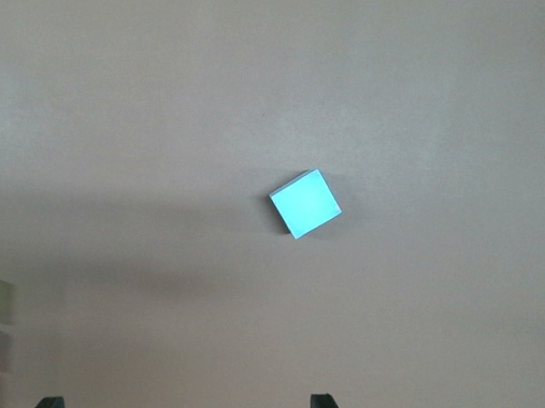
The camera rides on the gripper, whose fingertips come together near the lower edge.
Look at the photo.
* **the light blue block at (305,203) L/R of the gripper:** right
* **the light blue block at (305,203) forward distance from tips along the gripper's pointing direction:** 32.5cm
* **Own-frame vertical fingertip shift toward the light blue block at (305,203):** up
